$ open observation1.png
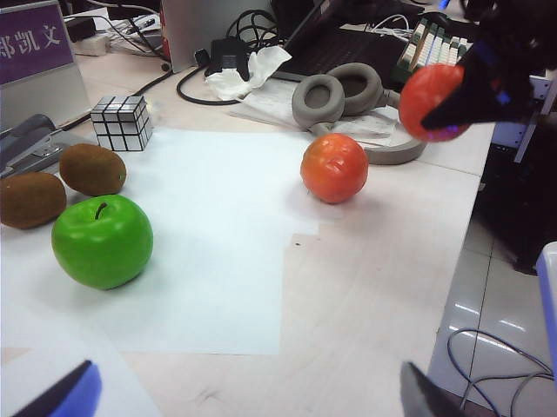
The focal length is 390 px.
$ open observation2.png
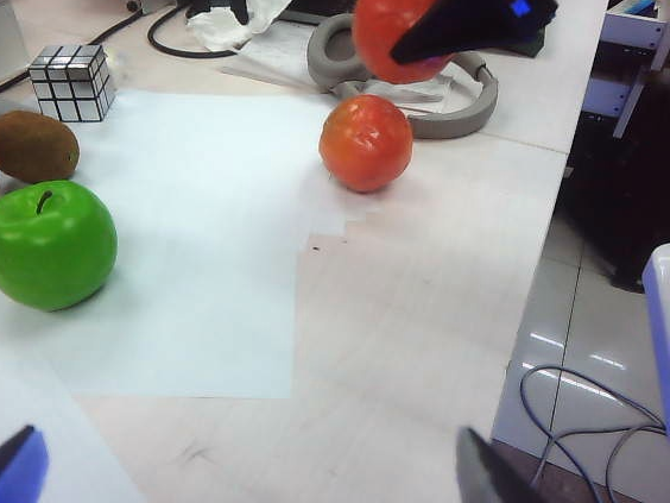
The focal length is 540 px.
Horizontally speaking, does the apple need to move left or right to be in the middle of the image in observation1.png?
Right
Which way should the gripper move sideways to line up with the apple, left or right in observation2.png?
Left
